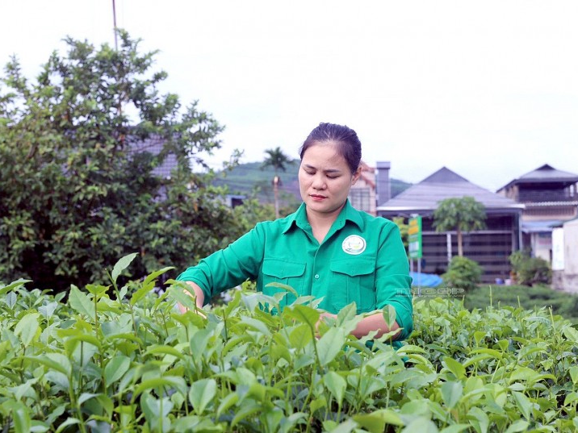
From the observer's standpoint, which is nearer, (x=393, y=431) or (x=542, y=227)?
(x=393, y=431)

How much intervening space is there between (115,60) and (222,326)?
206 inches

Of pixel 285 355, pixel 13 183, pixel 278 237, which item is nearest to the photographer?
pixel 285 355

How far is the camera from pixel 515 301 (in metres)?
15.3

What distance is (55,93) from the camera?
5.60m

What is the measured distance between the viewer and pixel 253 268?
2.06 m

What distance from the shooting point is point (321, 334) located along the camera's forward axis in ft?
3.09

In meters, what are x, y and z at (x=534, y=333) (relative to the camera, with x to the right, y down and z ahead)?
(0.64, 0.31, 1.74)

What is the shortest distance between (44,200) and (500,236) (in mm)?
38247

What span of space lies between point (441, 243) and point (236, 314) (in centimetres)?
3977

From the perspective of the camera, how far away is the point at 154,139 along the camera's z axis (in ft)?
20.0

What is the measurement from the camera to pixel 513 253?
36243 mm

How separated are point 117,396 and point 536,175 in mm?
43372

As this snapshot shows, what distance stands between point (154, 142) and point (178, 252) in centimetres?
128

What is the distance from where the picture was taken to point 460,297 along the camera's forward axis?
327 centimetres

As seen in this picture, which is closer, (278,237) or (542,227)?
(278,237)

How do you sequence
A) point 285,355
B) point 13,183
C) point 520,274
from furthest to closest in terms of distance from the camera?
1. point 520,274
2. point 13,183
3. point 285,355

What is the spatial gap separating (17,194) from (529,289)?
47.7ft

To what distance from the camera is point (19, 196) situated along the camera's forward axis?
200 inches

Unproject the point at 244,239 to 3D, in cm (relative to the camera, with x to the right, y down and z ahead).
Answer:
(-14, 7, 204)

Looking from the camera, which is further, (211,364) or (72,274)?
(72,274)

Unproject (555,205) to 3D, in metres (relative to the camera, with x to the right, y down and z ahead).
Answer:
(16.13, -0.68, 40.24)

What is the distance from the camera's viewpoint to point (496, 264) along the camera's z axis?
39555 millimetres
